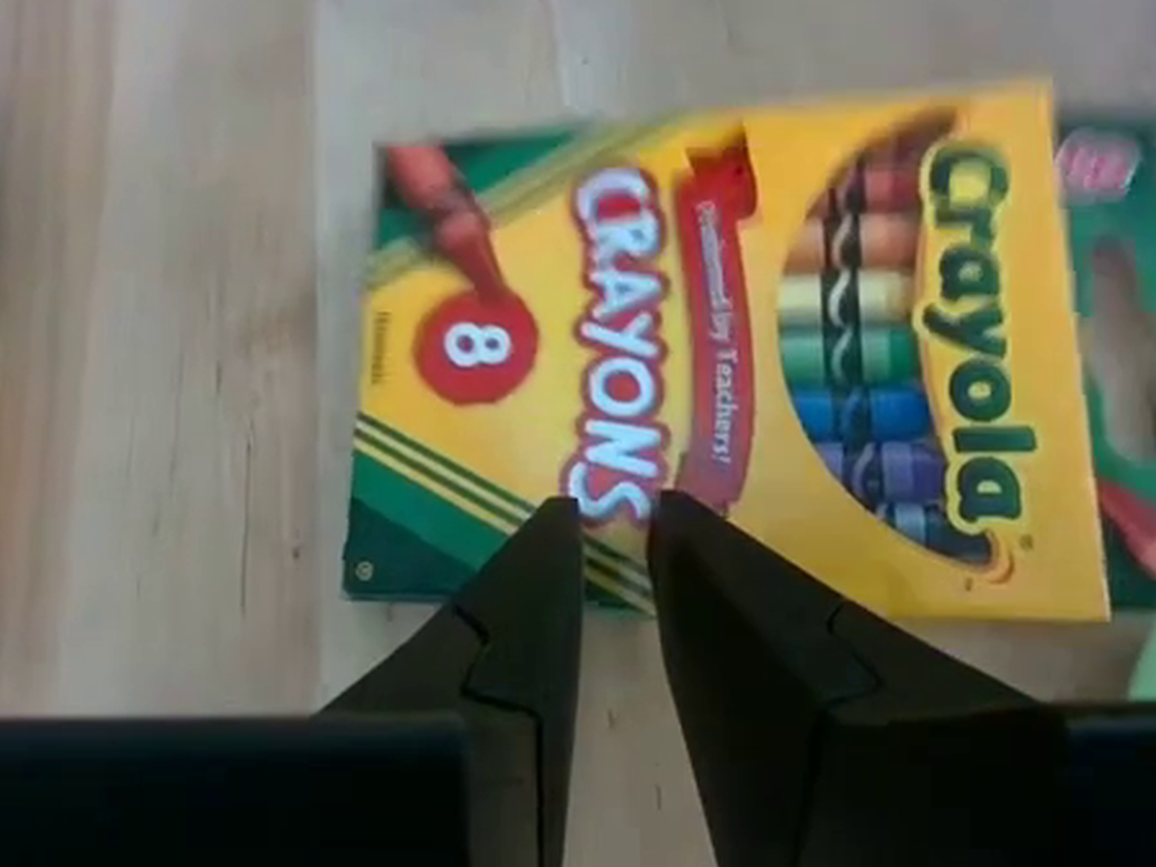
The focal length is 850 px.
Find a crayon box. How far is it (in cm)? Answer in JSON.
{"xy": [726, 305], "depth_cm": 11.1}
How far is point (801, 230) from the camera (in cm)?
11.2
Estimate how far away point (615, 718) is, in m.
0.111
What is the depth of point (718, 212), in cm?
11.5
